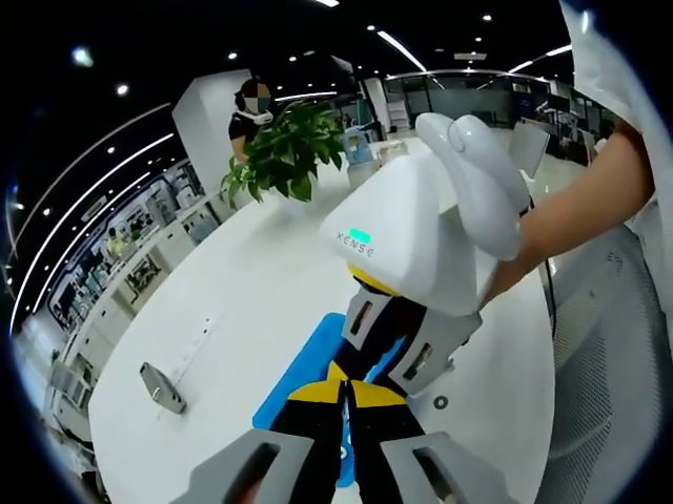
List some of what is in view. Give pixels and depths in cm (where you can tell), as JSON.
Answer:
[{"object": "leafy green plant", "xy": [285, 147], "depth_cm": 46.0}, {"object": "small grey box", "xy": [163, 387]}]

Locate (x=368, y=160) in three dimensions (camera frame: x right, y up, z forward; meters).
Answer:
(0.065, 0.327, 0.599)

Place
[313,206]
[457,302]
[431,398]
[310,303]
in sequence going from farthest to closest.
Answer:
[313,206] > [310,303] > [431,398] > [457,302]

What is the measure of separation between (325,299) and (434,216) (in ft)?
1.021

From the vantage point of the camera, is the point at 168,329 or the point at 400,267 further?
the point at 168,329

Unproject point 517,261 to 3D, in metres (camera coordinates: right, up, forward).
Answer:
(0.099, 0.004, 0.100)

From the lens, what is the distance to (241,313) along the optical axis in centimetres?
39.6

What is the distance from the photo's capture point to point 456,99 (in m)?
3.381

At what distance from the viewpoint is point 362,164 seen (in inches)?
23.66

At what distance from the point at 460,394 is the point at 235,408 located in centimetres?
29.6

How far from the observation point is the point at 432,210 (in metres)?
0.064

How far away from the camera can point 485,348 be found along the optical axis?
21.6 cm

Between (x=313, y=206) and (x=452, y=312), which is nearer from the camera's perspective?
(x=452, y=312)

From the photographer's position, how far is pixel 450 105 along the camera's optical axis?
11.668 feet

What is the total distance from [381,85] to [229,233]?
204.46 inches

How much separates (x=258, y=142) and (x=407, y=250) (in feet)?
2.008

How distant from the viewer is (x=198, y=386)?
0.280 metres

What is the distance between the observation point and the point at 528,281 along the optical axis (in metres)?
0.255
